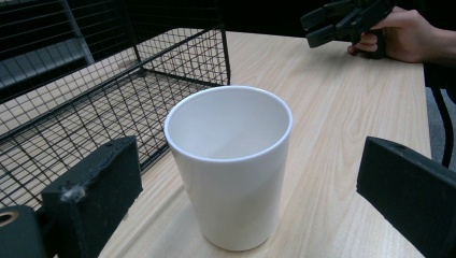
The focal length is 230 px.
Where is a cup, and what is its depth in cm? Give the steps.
Position in the image: (228, 124)
Edge pixels: (214, 88), (269, 235)
Size in the image = sqrt((269 - 214)^2 + (235 - 88)^2) = 157 px
Actual size: about 11.4 cm
Distance = focal length * actual size / size in the image = 230 * 11.4 / 157 = 16.7 cm
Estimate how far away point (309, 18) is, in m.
0.422
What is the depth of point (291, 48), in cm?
48.6
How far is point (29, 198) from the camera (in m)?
0.228
